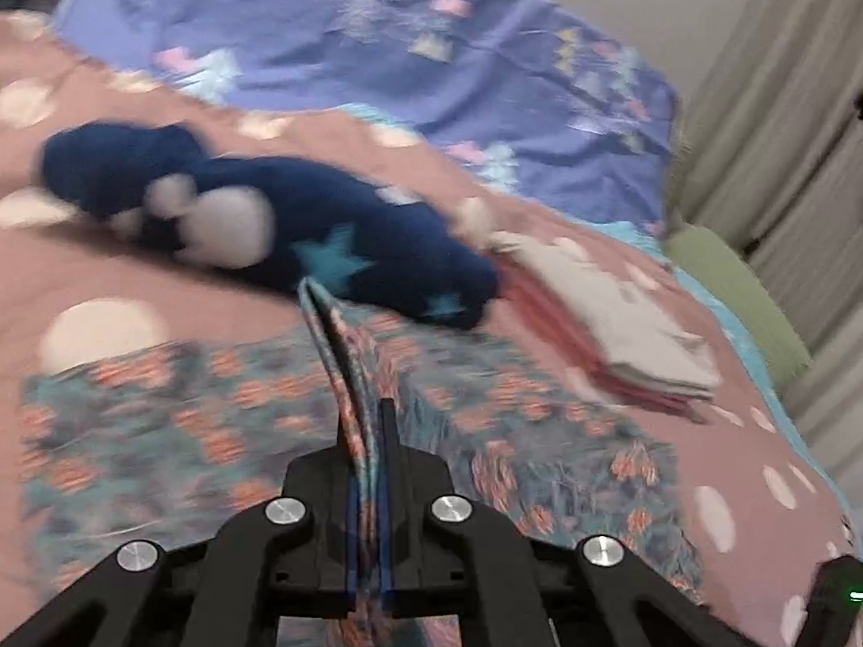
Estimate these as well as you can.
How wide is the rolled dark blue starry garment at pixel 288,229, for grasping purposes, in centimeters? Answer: about 9.9cm
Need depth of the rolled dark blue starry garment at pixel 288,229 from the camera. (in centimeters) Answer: about 33.4cm
